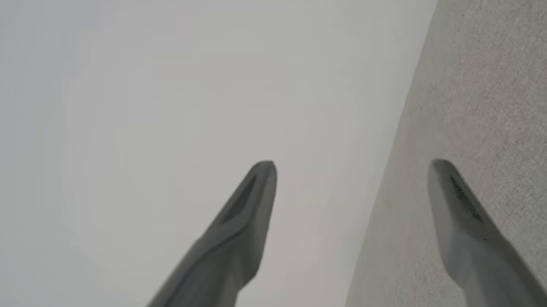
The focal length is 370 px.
**Looking at this photo, what's the depth of point (261, 101)? Measure in cm. Tell me briefly.**
65.8cm.

**Report the depth value at point (129, 179). Measure in cm. Answer in a sentence.**
I'd say 75.7cm.

**Which has the larger distance to the camera, point (247, 150) or point (230, 41)? Tell me briefly.**
Looks like point (247, 150).

**Based on this photo, what's the distance between point (261, 101) and point (129, 179)? Measure in cm. Tell me briefly.**
About 29.0cm apart.

**Where along the depth axis is point (19, 289), counting from the camera? Measure in cm. Answer in a sentence.**
It's about 96.4cm away.

**Out of point (386, 298) and point (116, 164), which one is the farther away? Answer in a sentence.**
Point (116, 164) is farther.

